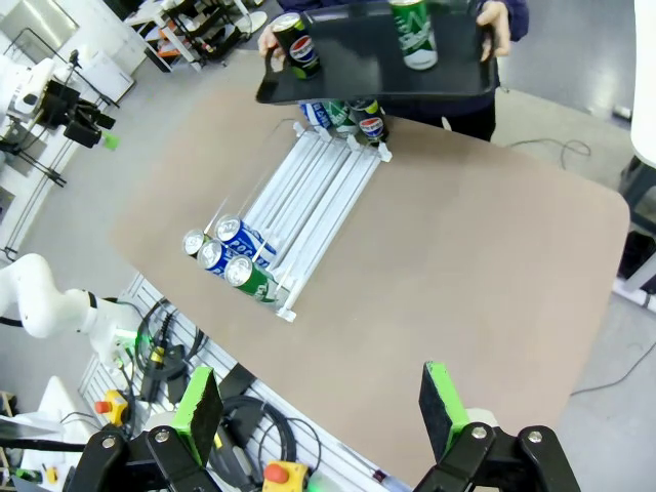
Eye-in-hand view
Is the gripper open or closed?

It's open.

From pixel (619, 109), how far is the tray located at (359, 62)? A rough figure will do.

1.8m

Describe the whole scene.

A brown table holds a white sloped rack with soda cans at both ends, and a person at the far side holds a black tray with two more cans. Black gripper fingers with bright green parts reach in from the bottom edge. A white robot arm, cables and yellow boxes with red buttons are at the lower left, with more equipment on the gray floor beyond.

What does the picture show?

A person holds a black tray of drink cans over a brown table with a white sloped can rack, seen from above a robot gripper.

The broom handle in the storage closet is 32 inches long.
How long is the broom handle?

The broom handle is 32 inches long.

which one is more distant the tray located at (359, 62) or pixel (53, 165)

pixel (53, 165)

